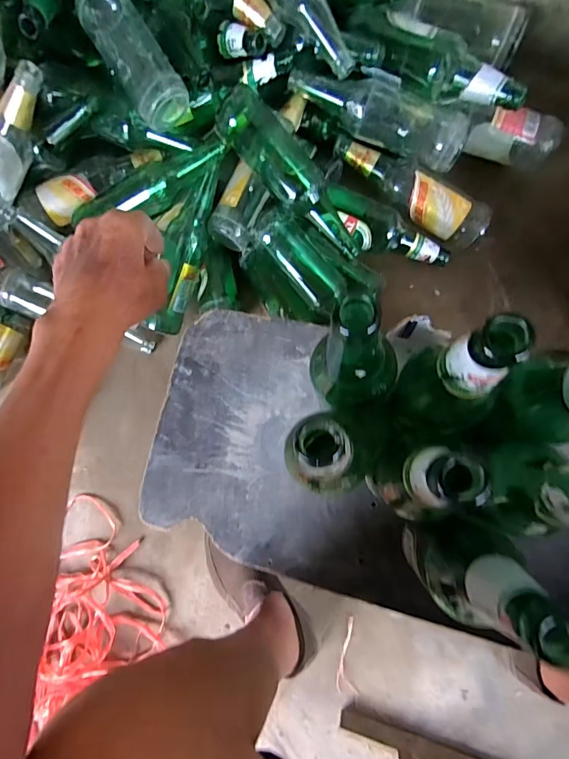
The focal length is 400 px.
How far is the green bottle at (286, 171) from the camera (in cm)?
57.2
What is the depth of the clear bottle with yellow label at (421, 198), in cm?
63.3
